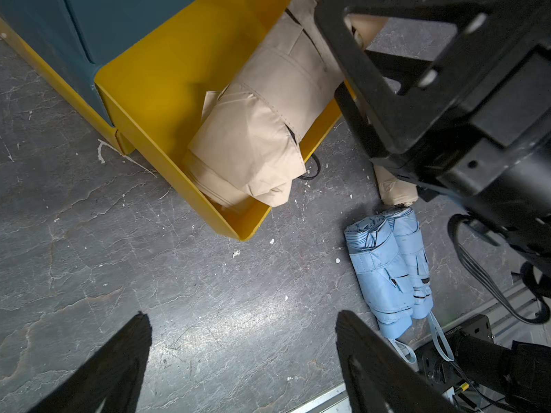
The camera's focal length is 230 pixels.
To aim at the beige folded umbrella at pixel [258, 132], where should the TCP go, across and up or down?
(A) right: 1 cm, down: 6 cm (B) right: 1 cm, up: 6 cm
B
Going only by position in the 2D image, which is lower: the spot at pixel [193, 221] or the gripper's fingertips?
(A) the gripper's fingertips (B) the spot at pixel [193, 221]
A
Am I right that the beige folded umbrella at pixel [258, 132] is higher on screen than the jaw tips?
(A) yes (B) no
A
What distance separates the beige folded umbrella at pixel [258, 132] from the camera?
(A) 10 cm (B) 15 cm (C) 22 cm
B
